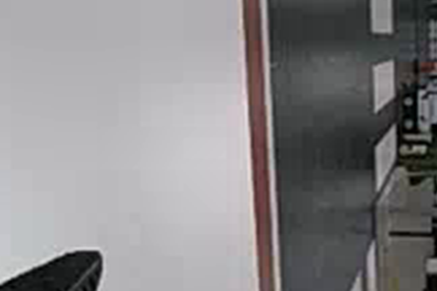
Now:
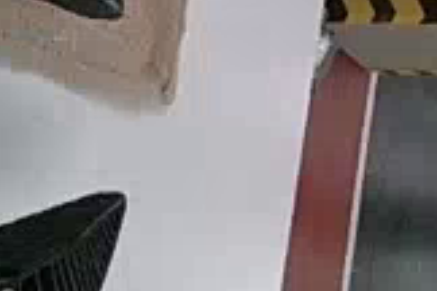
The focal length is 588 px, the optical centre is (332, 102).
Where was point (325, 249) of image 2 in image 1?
hidden
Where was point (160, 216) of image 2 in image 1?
out of view
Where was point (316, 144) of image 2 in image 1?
out of view
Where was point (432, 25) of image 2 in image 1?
out of view
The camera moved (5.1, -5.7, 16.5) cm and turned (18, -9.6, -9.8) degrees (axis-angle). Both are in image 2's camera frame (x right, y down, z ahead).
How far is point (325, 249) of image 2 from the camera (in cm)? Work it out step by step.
Same point in image 1: hidden, so can't triangulate
Estimated depth ≈ 265.1 cm
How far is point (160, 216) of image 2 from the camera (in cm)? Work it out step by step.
Same point in image 1: out of view, so can't triangulate
Estimated depth ≈ 32.2 cm
